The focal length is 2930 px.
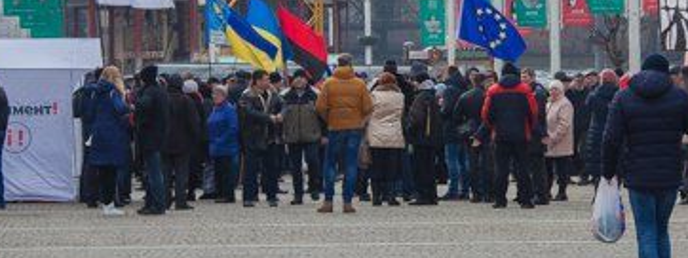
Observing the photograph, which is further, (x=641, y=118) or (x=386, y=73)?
(x=386, y=73)

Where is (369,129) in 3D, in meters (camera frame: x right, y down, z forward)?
(0.28, 0.01, 32.08)

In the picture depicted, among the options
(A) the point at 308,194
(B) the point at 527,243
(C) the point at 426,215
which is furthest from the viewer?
(A) the point at 308,194

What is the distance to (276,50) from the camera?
4107cm

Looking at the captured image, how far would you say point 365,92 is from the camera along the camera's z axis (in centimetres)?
3084

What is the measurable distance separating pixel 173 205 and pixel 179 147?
1539mm

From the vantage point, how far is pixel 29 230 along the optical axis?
92.3 feet

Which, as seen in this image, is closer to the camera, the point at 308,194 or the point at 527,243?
the point at 527,243

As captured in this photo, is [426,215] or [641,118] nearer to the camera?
[641,118]

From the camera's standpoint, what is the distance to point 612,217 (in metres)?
17.7

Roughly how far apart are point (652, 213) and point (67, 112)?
55.8 ft

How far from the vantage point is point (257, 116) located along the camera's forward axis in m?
33.4

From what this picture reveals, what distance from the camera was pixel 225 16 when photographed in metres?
42.0

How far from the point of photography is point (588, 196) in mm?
35348

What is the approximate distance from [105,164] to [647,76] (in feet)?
45.0

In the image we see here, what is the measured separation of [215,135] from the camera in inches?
1333

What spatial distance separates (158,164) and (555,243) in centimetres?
709

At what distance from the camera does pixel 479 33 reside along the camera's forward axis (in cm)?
4071

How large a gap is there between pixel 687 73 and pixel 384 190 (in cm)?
384

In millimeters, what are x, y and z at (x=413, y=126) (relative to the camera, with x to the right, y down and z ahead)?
(776, -32, 32808)

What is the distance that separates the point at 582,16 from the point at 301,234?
38.6 metres

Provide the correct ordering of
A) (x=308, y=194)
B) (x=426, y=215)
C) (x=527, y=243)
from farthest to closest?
1. (x=308, y=194)
2. (x=426, y=215)
3. (x=527, y=243)

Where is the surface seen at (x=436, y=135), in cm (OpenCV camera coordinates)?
(104, 8, 3320)
